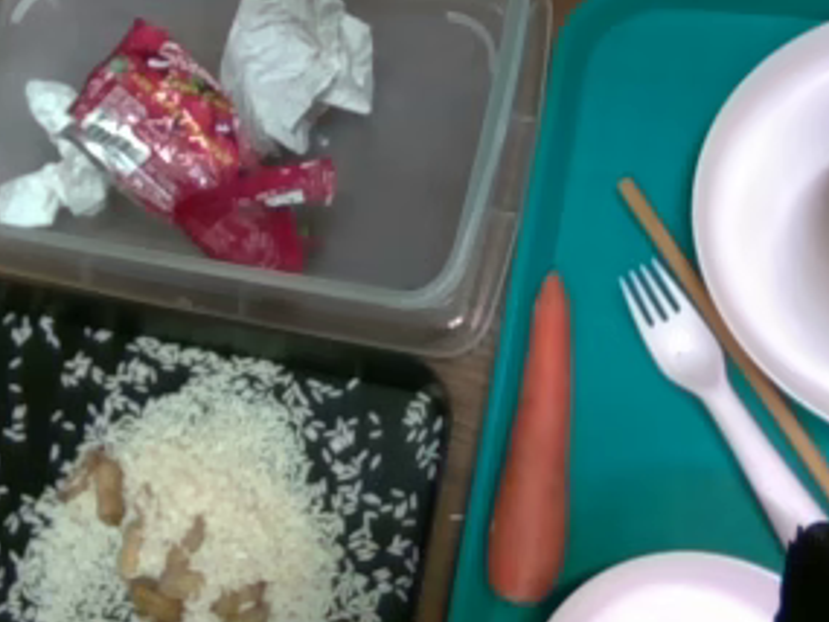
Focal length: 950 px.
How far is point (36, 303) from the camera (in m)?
0.469
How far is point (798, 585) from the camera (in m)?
0.093
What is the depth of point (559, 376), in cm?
38.5
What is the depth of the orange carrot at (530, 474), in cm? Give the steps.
True span ~ 12.1 cm
Edge pixels: (524, 603), (539, 295)
Apparent span = sqrt((539 - 524)**2 + (603 - 295)**2) = 308 px
Depth = focal length * true span / apparent span = 950 * 12.1 / 308 = 37.3 cm
